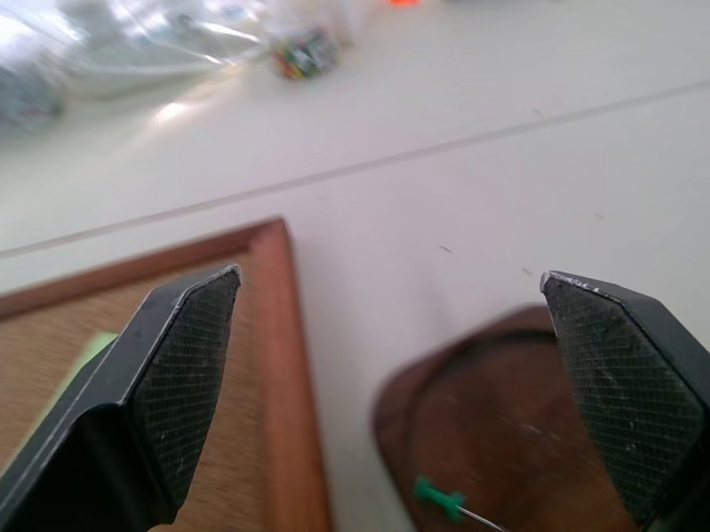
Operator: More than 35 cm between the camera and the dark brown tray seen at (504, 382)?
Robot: No
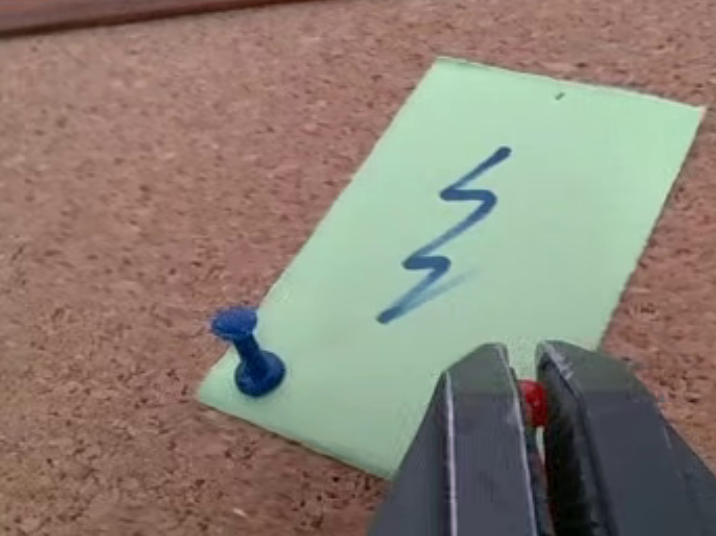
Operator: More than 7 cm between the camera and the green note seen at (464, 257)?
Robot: Yes
